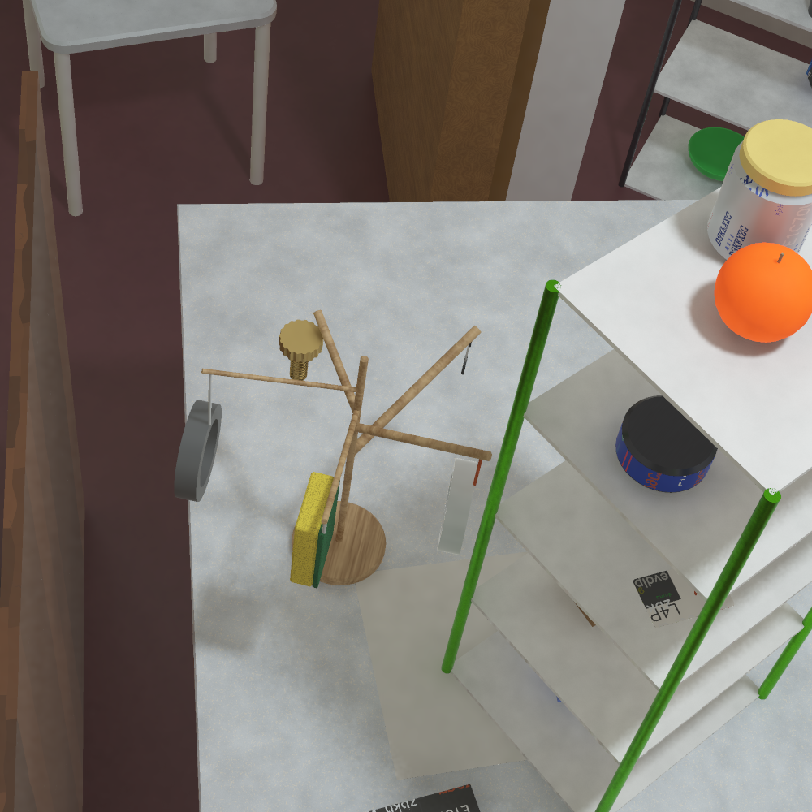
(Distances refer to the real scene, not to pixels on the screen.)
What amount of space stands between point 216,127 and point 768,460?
240.5cm

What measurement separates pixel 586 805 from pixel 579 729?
8.9 cm

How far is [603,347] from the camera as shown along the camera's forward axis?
2.149 meters

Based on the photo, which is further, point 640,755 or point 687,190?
point 687,190

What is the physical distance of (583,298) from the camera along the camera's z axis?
1.287 m

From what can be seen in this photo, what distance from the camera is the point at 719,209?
130.6cm

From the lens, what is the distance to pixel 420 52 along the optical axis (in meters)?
2.910

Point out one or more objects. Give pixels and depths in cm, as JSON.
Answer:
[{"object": "jar", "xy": [766, 190], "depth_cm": 125.2}]

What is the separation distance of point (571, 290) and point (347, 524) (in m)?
0.708

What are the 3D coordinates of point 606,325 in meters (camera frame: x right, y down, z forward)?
(0.159, -0.064, 1.273)

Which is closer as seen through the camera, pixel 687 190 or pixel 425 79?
pixel 425 79

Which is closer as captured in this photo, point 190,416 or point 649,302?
point 649,302

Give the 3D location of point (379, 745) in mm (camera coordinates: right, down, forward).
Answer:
(-29, 378, 1779)

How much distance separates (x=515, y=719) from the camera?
1809mm

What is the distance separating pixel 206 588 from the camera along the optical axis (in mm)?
1871

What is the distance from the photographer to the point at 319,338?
1.726 metres

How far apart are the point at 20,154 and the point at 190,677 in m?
1.068

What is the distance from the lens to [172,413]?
2.980m
